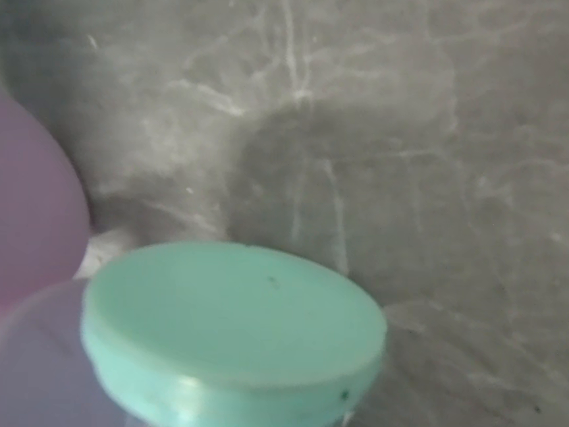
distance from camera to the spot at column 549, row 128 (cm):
7.1
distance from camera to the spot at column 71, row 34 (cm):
10.8
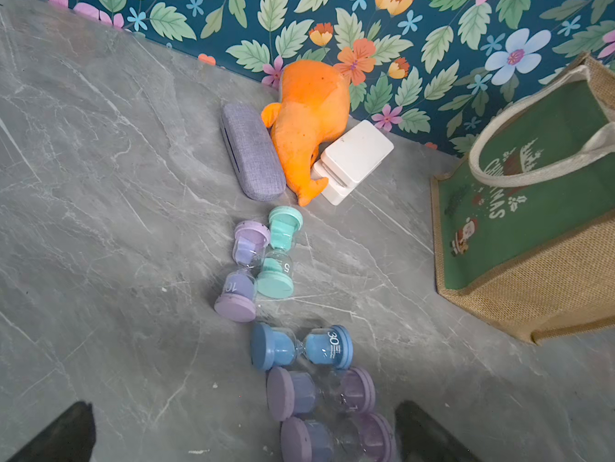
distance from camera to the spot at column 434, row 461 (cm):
8.3
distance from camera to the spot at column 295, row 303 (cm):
37.0
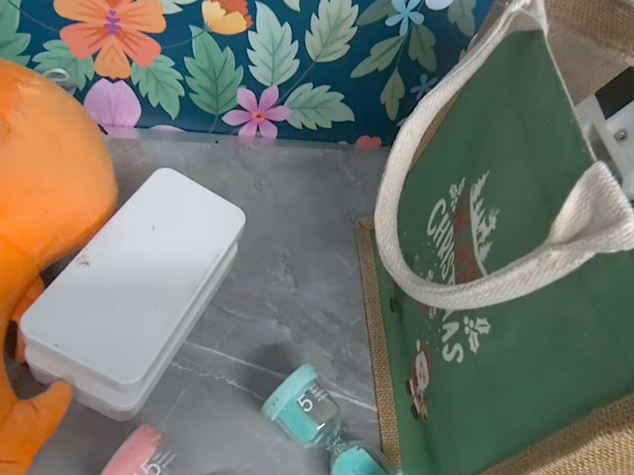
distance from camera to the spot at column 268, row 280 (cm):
39.7
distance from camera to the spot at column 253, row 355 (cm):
35.6
